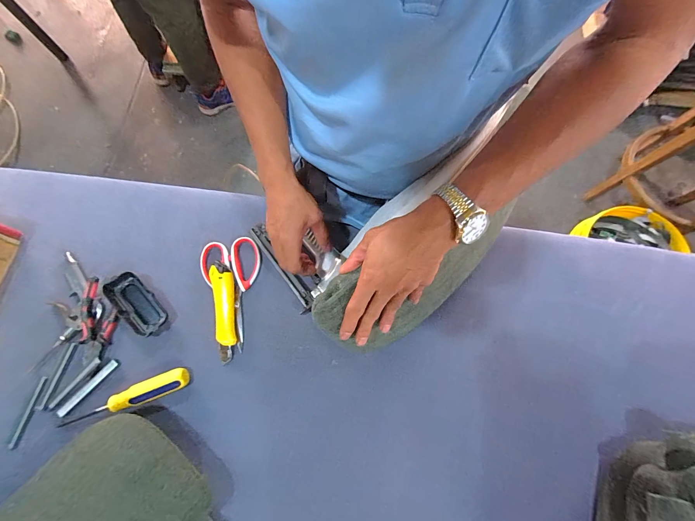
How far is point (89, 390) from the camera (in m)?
0.464
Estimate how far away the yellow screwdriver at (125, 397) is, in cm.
45.3
